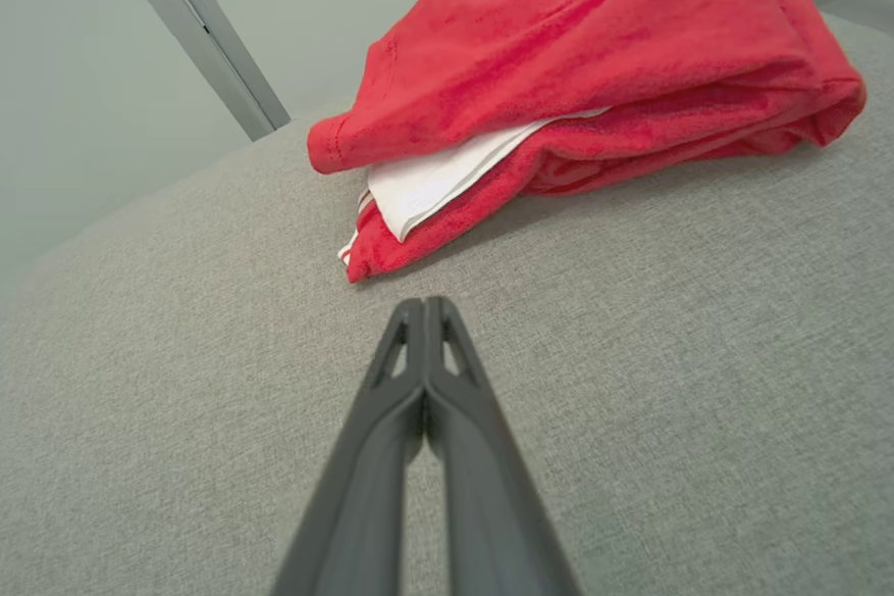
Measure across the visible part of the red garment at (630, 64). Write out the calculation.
True size ~ 21.6 cm
Edge pixels: (309, 158), (816, 10)
Size in the image = sqrt((816 - 309)**2 + (158 - 10)**2) = 528 px
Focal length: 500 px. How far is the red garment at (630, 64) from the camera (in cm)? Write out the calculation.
Depth = focal length * true size / size in the image = 500 * 21.6 / 528 = 20.5 cm
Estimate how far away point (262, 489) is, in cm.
19.4
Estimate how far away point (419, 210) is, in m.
0.22
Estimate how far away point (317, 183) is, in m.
0.33
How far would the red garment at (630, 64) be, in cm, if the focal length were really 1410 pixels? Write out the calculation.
Depth = focal length * true size / size in the image = 1410 * 21.6 / 528 = 57.7 cm
